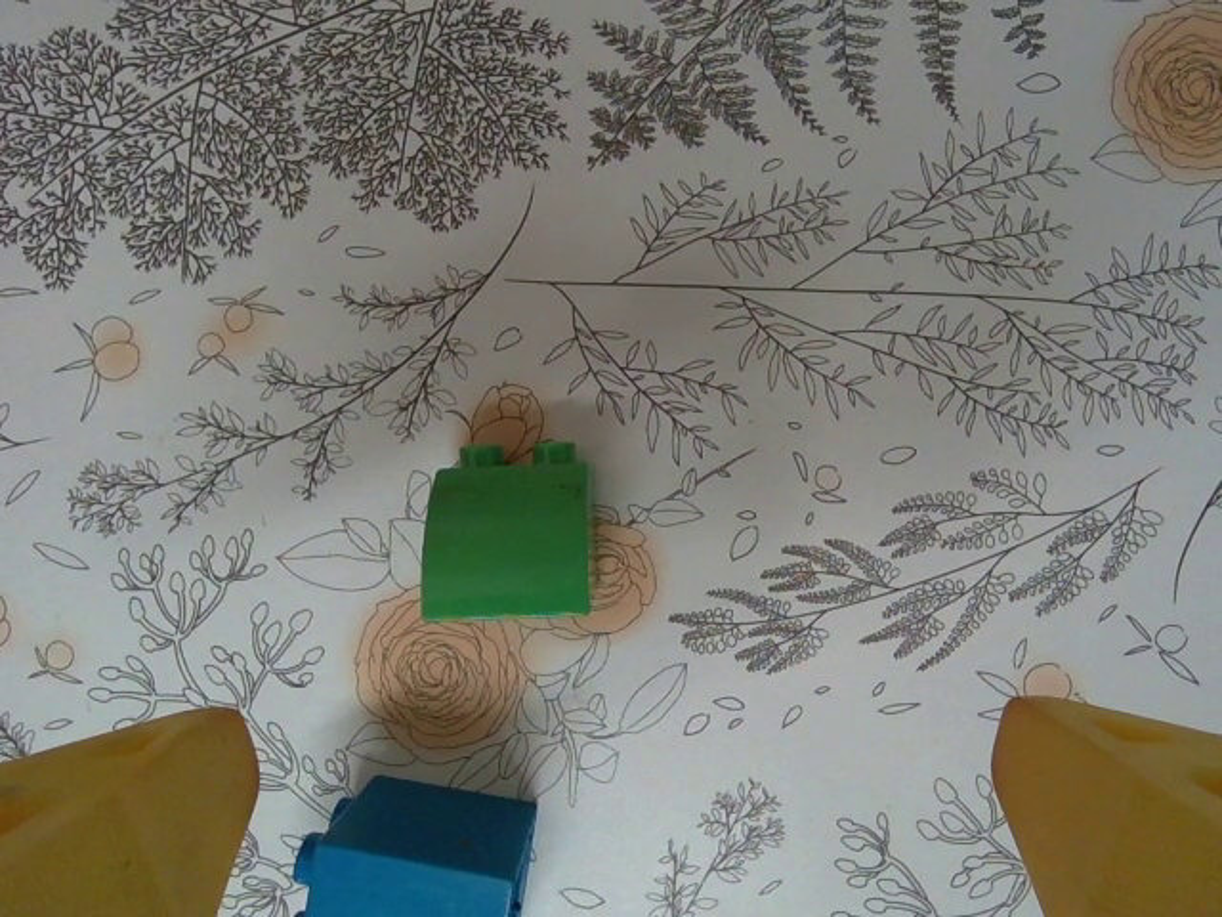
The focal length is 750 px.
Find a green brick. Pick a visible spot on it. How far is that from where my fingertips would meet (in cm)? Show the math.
Where the fingertips would meet: pixel (626, 742), depth ≈ 9.3 cm
Green brick: pixel (508, 545), depth ≈ 14.2 cm
Ahead = object depth - fingertip depth = 14.2 - 9.3 = 4.9 cm
Right of the fingertips ≈ -2.2 cm
Down from the fingertips ≈ -1.9 cm
Straight-line distance = √(ahead² + right² + down²) = √(4.9² + (-2.2)² + (-1.9)²) = 5.7 cm
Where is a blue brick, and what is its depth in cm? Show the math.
Location: (421, 860)
Edge pixels: (302, 846), (531, 846)
Apparent size = 531 - 302 = 229 px
Physical size ≈ 4.4 cm
Depth = focal length × physical size / apparent size = 750 × 4.4 / 229 = 14.4 cm
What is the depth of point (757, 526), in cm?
16.8
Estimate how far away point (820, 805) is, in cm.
16.7
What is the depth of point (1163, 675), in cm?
16.5
